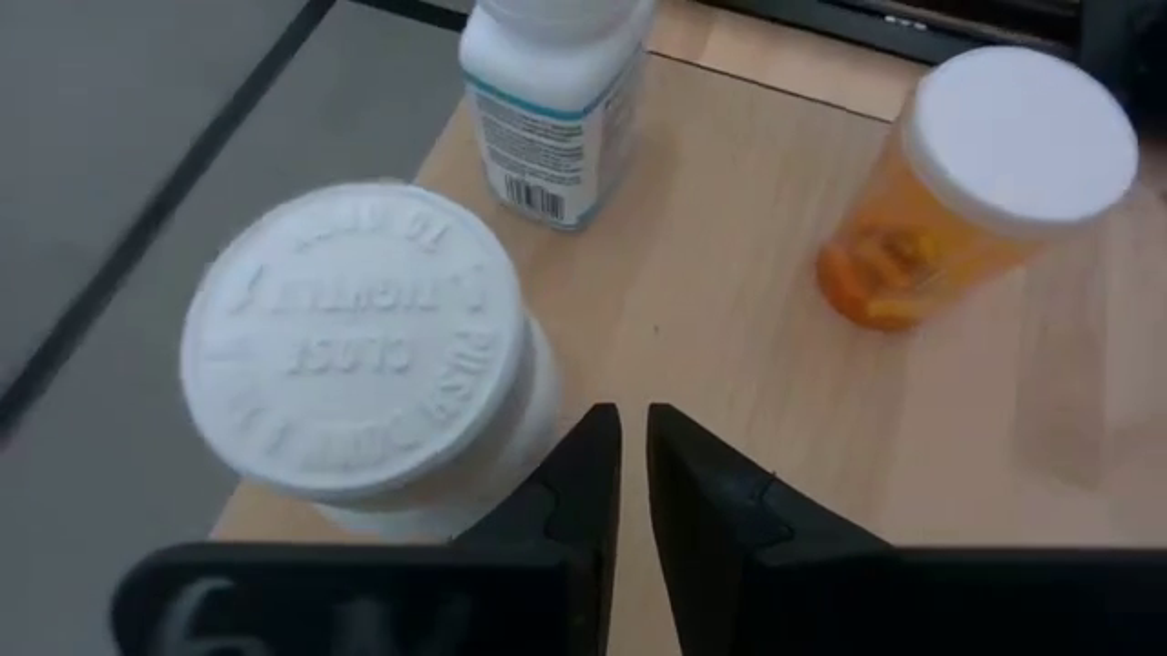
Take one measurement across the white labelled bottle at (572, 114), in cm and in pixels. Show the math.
True size: about 4.1 cm
Opposite edges: (473, 114), (629, 114)
Size in pixels = 629 - 473 = 156 px
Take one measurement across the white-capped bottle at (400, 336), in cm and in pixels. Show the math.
True size: about 4.6 cm
Opposite edges: (257, 481), (496, 241)
Size in pixels = sqrt((496 - 257)^2 + (481 - 241)^2) = 339 px
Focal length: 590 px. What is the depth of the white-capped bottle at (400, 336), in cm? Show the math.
Distance = focal length * true size / size in pixels = 590 * 4.6 / 339 = 8.0 cm
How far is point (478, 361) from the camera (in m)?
0.083
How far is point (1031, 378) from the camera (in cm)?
32.6
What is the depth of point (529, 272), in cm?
18.0
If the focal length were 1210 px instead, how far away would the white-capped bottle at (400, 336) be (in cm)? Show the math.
Distance = focal length * true size / size in pixels = 1210 * 4.6 / 339 = 16.4 cm
